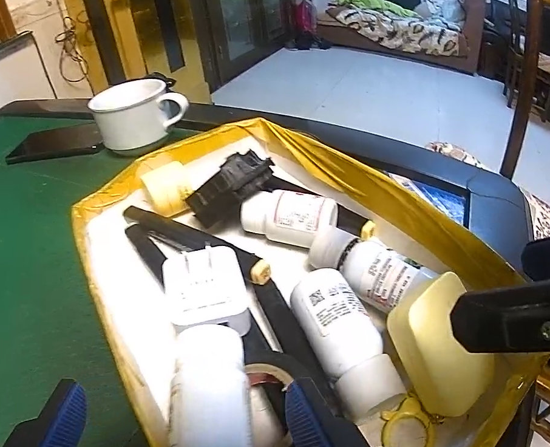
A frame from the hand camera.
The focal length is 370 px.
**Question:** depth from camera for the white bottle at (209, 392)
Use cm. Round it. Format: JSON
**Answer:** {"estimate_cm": 14}

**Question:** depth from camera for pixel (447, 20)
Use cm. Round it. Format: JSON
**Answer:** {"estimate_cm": 338}

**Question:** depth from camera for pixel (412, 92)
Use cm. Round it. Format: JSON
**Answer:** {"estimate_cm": 283}

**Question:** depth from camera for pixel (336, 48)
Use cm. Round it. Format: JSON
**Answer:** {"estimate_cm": 385}

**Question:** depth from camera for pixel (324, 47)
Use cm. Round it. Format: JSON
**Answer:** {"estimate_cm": 382}

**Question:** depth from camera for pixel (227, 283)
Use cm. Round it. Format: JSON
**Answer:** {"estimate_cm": 19}

